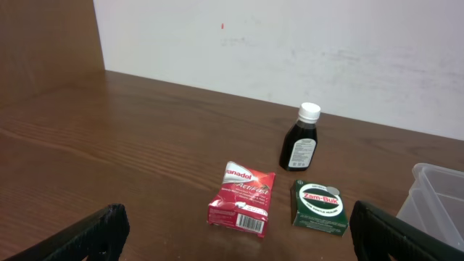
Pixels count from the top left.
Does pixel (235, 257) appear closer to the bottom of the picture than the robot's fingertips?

Yep.

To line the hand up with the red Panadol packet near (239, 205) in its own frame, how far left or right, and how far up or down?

It's 0.7 centimetres to the right and 12.1 centimetres down.

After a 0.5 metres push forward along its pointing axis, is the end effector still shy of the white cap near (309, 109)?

nope

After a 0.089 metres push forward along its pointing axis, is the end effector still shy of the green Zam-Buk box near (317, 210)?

yep

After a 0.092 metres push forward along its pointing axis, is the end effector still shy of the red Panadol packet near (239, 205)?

yep

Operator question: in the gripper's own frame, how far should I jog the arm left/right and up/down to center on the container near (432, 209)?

To line the gripper up with the container near (432, 209) in its own frame, it should move 17.7 centimetres to the right and 8.2 centimetres down.

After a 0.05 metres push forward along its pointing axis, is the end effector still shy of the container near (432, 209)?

yep

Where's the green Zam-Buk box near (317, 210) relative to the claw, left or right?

It's right for the green Zam-Buk box near (317, 210).

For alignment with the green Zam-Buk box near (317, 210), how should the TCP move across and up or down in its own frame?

In gripper coordinates, pointing the fingers straight at the green Zam-Buk box near (317, 210) calls for a shift of 10.3 centimetres to the right and 14.1 centimetres down.

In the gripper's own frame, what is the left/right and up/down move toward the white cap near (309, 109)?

To center the white cap near (309, 109) on the tool axis, the gripper moves 10.8 centimetres to the right and 4.7 centimetres down.

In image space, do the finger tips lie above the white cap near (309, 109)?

Nope.

